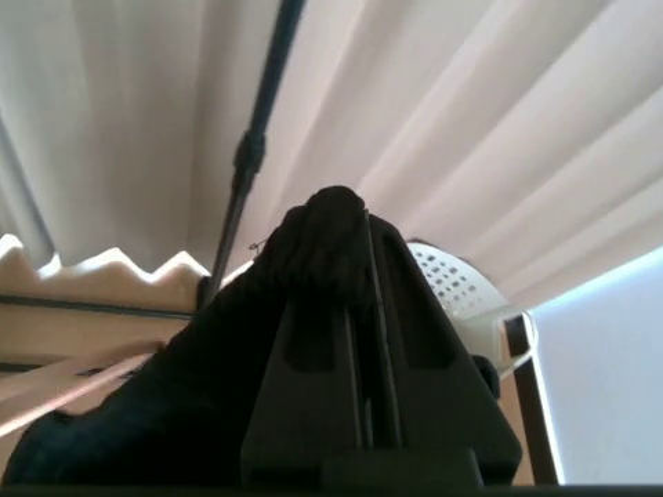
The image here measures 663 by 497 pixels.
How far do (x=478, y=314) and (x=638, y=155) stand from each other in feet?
1.98

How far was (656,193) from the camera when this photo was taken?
2.811ft

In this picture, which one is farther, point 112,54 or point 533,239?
point 533,239

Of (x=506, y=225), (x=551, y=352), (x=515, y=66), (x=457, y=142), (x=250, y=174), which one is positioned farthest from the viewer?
(x=551, y=352)

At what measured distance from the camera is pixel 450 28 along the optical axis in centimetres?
55.5

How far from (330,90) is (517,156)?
345 millimetres

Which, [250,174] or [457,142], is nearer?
[250,174]

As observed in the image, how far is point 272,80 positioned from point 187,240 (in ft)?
2.89

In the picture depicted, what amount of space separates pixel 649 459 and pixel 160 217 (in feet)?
4.10

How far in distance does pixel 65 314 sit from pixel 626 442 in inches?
56.13

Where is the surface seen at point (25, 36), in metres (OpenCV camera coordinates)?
(-0.405, -0.281, 0.569)

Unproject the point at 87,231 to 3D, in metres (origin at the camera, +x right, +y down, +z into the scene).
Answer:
(-0.578, -0.041, 1.031)

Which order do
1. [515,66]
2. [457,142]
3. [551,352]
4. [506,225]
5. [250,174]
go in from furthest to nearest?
[551,352] → [506,225] → [457,142] → [515,66] → [250,174]

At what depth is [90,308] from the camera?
1125 mm

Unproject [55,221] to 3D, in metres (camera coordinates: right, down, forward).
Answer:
(-0.594, -0.058, 0.934)

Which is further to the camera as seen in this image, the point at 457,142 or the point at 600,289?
the point at 600,289

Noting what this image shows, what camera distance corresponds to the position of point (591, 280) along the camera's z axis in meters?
1.22

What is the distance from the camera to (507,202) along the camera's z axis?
92.2cm

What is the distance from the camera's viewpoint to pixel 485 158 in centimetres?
78.5

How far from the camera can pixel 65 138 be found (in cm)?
75.7

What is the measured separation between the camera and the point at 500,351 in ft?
3.74

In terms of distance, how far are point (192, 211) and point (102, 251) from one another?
1.031 feet

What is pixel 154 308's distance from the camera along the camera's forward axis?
3.865 ft
